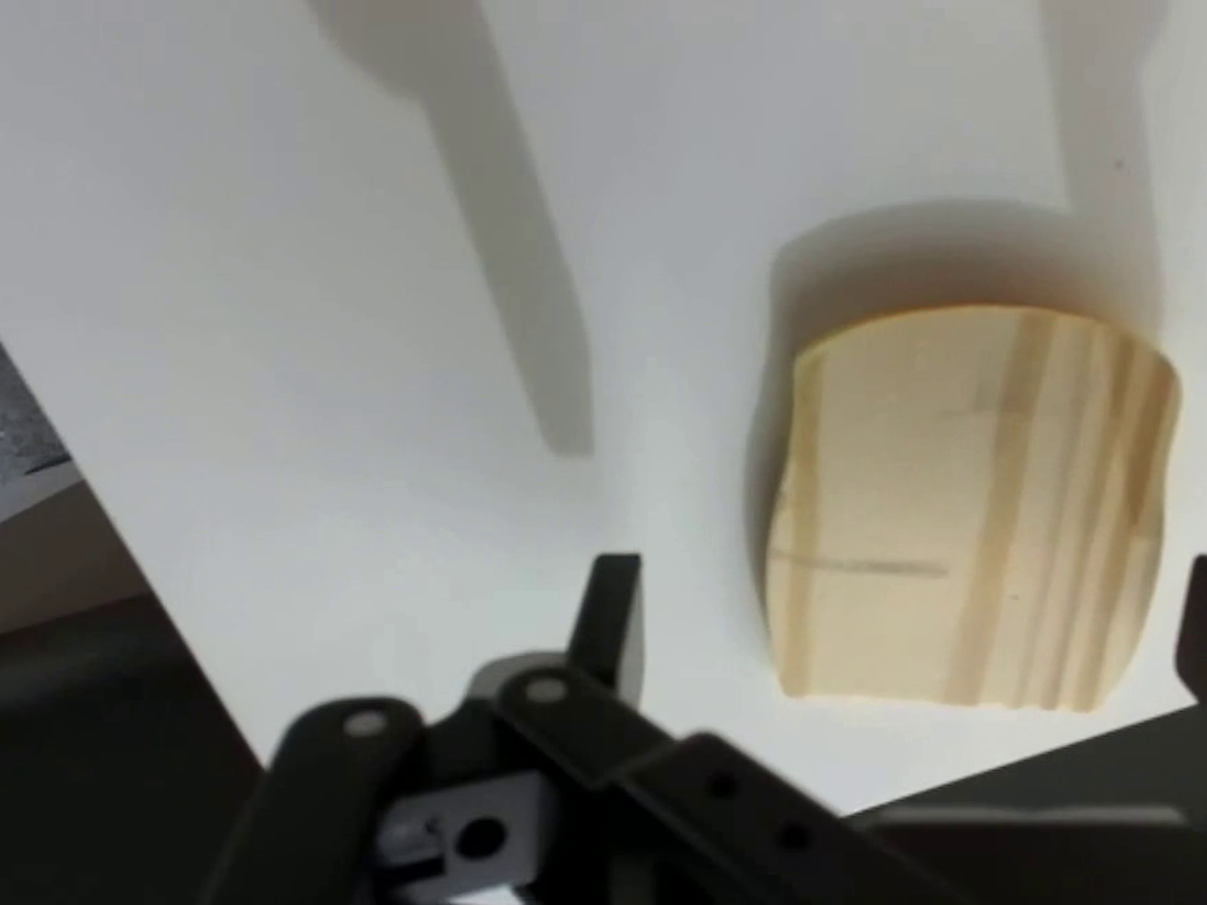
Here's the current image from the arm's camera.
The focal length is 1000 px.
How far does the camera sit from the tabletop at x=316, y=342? I'd say 157 millimetres.
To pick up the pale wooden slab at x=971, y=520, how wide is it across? roughly 65 millimetres
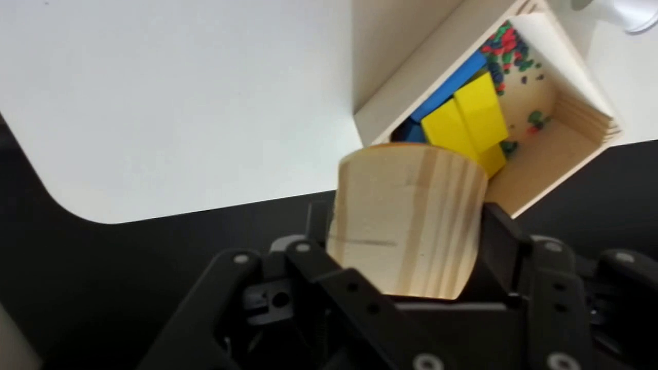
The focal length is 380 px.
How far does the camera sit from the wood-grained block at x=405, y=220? I'd say 161 millimetres.
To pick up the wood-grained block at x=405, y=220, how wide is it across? roughly 63 millimetres
